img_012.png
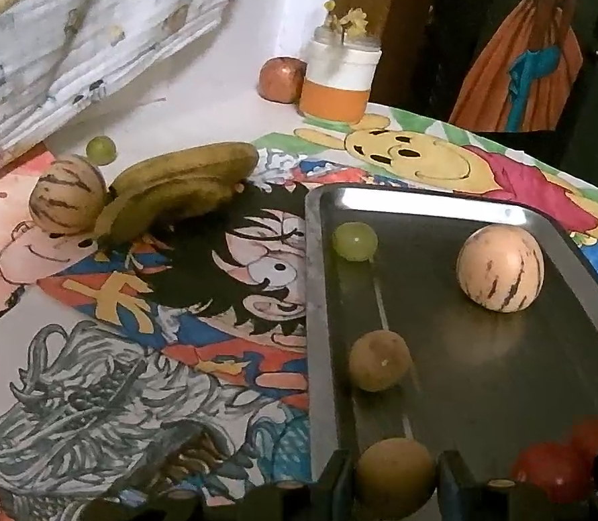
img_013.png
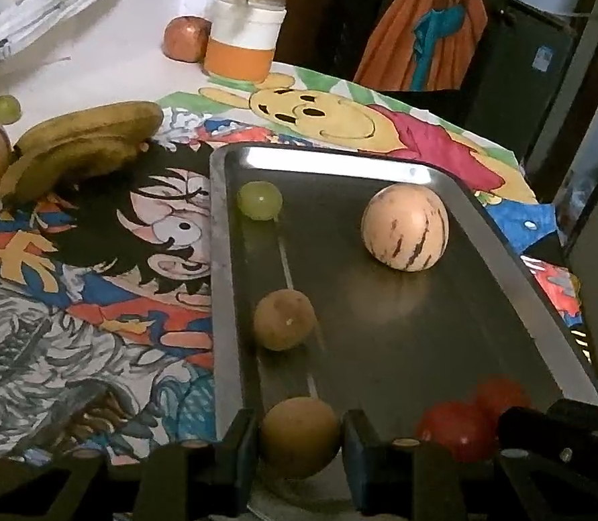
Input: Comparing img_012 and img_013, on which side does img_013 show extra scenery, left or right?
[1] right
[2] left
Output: [1] right
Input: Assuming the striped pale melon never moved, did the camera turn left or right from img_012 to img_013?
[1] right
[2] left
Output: [1] right
